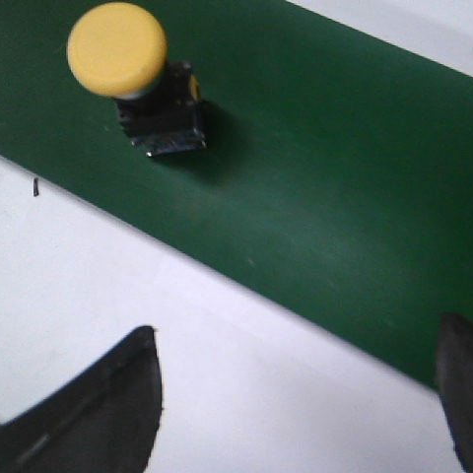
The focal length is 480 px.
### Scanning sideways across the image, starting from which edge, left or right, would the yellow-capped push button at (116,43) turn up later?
right

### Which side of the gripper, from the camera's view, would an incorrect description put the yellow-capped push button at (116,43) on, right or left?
right

